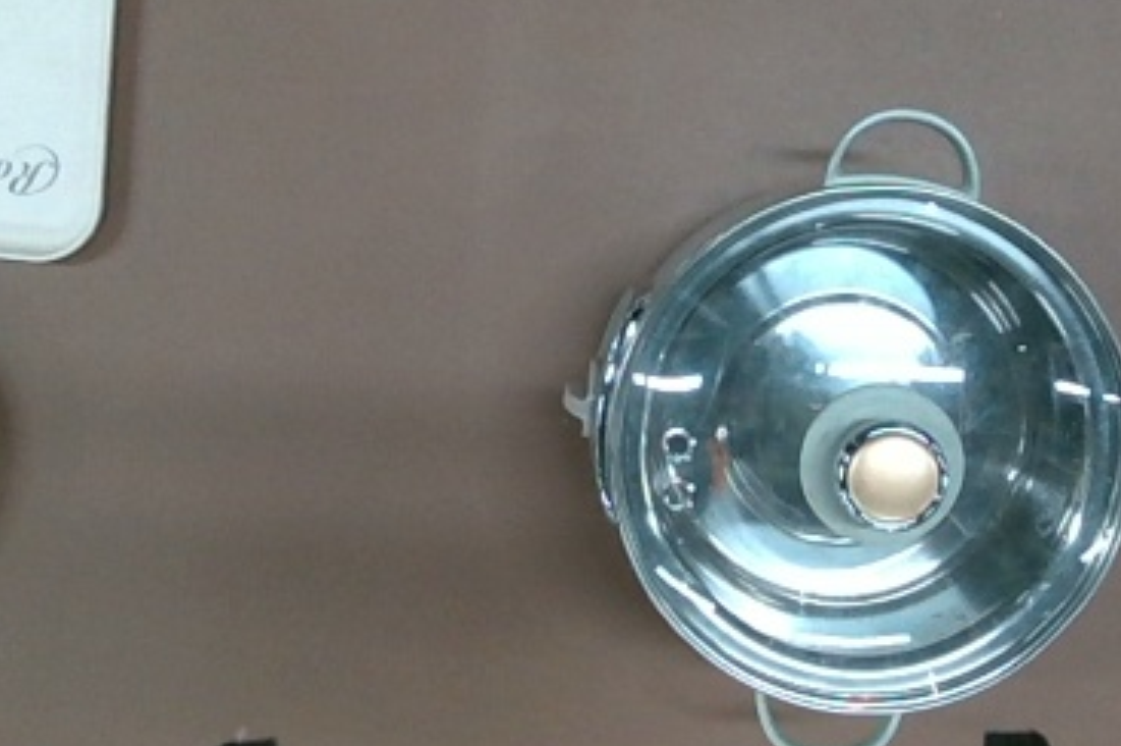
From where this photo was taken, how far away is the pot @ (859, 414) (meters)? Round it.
0.51 meters or so.
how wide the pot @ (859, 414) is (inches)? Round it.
Best guess: 10 inches.
